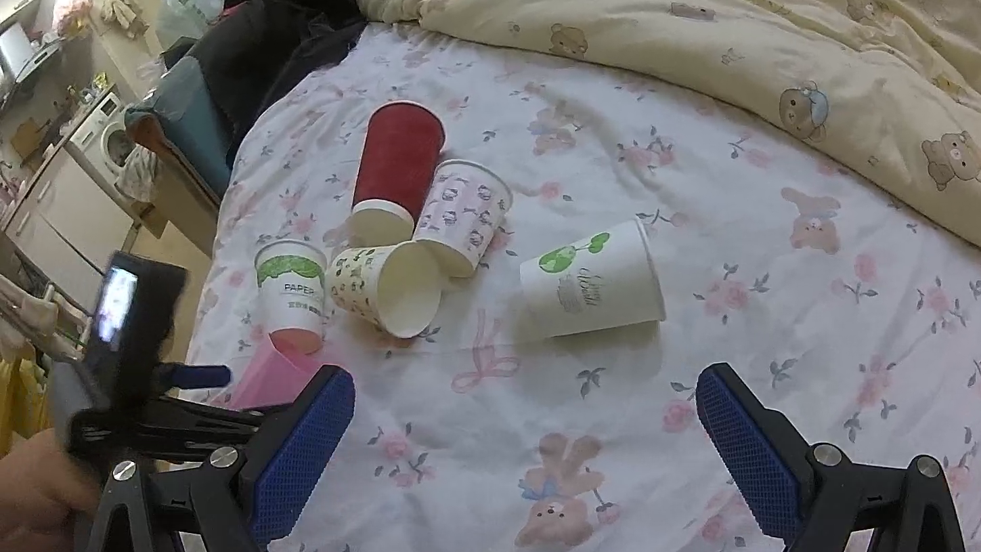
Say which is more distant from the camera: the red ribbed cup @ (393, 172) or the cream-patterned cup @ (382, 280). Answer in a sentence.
Of the red ribbed cup @ (393, 172) and the cream-patterned cup @ (382, 280), the more distant from the viewpoint is the red ribbed cup.
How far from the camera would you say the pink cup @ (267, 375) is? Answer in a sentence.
The depth of the pink cup @ (267, 375) is 0.250 m.
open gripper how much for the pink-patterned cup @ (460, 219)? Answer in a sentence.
The pink-patterned cup @ (460, 219) measures 0.060 m across.
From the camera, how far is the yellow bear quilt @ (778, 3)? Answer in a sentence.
The depth at the yellow bear quilt is 0.381 m.
